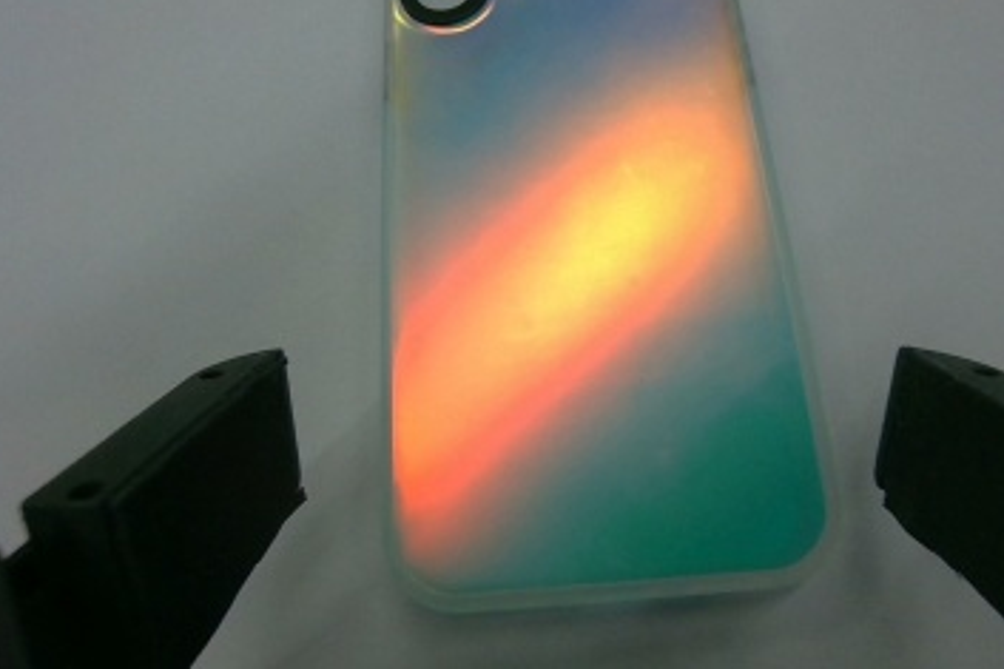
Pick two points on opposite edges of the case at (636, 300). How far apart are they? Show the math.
Real size ≈ 8.2 cm
Opposite edges: (385, 300), (794, 300)
Apparent size = 794 − 385 = 409 px
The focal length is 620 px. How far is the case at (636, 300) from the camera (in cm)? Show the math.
Distance from the camera = focal length × real size / apparent size = 620 × 8.2 / 409 = 12.4 cm
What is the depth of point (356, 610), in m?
0.109
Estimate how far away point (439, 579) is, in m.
0.110
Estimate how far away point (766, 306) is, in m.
0.123
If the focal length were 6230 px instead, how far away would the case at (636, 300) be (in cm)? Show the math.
Distance from the camera = focal length × real size / apparent size = 6230 × 8.2 / 409 = 124.9 cm
